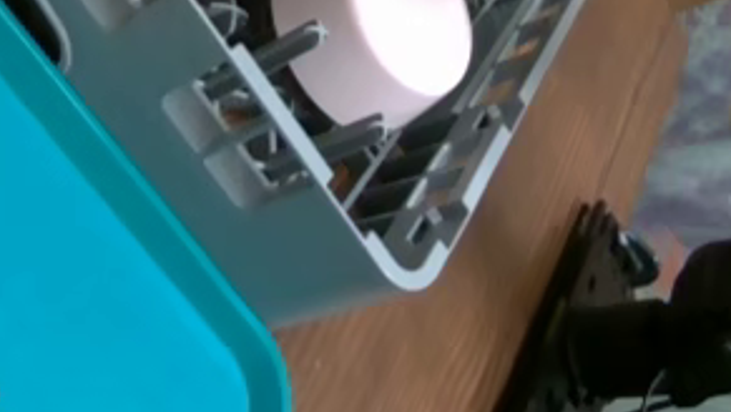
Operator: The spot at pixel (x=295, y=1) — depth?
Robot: 39.5 cm
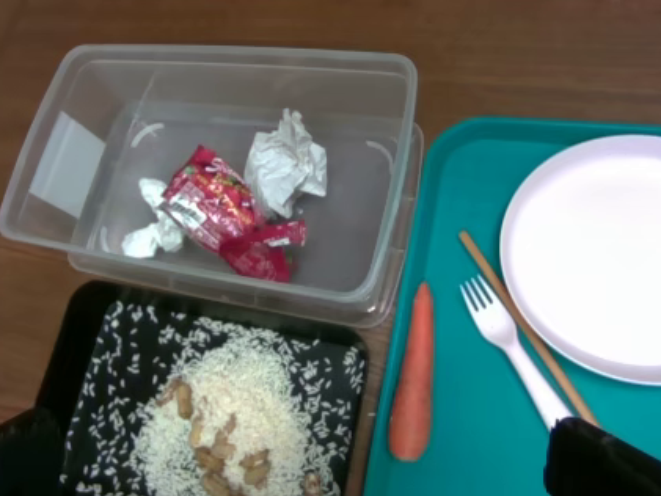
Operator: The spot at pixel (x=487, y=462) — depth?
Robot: 36.3 cm
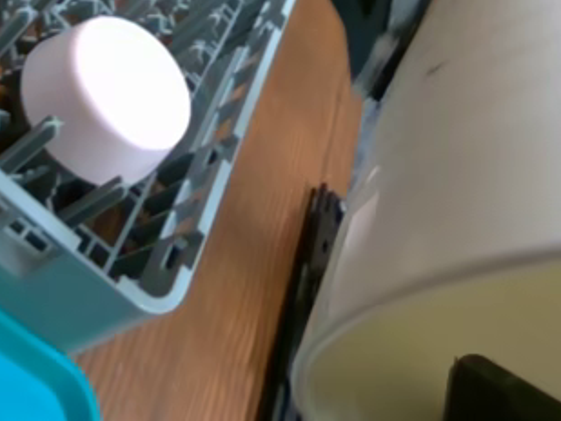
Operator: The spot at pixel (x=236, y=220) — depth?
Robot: 55.3 cm
